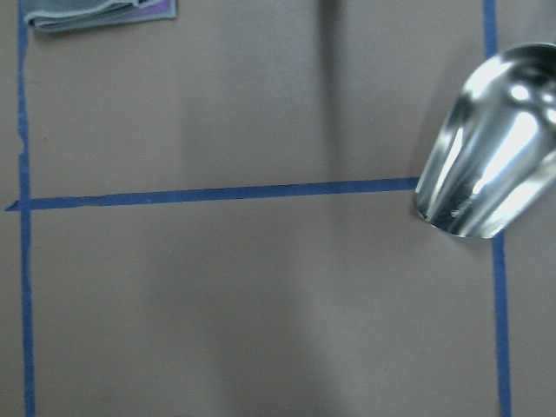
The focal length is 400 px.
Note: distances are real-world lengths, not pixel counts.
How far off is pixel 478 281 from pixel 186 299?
242 mm

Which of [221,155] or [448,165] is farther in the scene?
[221,155]

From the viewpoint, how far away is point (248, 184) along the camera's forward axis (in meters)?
0.341

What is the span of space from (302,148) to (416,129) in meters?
0.094

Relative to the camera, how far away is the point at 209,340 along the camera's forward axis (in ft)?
1.121

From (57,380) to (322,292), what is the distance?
24.5 cm

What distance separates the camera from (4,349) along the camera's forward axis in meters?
0.355

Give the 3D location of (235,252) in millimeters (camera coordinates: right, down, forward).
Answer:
(-37, 38, 341)

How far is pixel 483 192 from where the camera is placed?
305 mm

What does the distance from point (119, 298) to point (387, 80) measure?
29.4 centimetres

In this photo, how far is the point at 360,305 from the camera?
332mm

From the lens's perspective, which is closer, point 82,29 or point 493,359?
point 493,359

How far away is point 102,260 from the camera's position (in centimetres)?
35.0

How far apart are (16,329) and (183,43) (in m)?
0.291

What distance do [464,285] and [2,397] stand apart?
412 mm

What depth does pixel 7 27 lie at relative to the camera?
0.359 meters

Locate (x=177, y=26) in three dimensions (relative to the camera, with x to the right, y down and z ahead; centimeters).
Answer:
(-8.8, -15.6, 34.8)

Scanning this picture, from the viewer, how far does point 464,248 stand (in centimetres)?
32.6

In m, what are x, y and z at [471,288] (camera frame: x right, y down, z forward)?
(0.155, 0.066, 0.325)

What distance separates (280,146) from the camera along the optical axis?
339 mm

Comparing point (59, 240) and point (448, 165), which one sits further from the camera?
point (59, 240)
